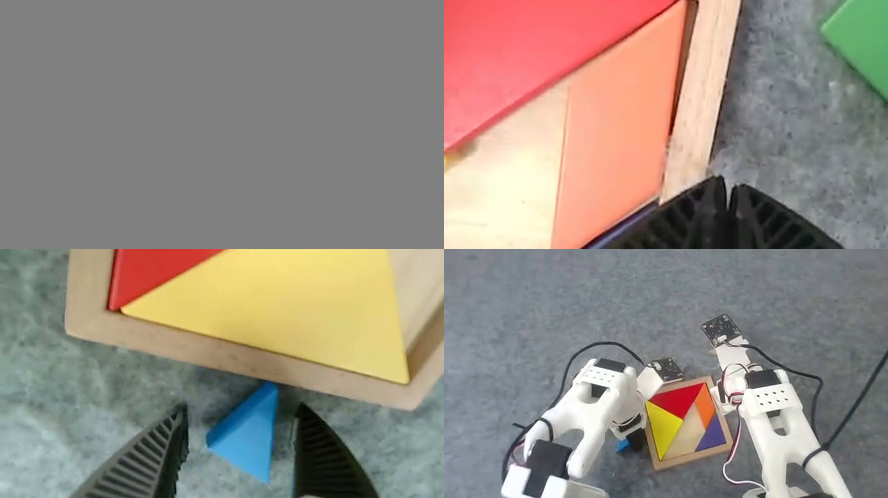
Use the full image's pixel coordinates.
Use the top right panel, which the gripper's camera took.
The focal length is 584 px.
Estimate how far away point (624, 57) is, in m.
0.144
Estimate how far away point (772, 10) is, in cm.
15.4
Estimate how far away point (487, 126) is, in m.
0.145
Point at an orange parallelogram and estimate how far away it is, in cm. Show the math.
Pixel: (613, 137)
Opposite edges: (566, 125), (668, 140)
Apparent size = sqrt((668 - 566)**2 + (140 - 125)**2) = 103 px
Physical size ~ 2.5 cm
Depth = focal length * physical size / apparent size = 584 * 2.5 / 103 = 14.2 cm
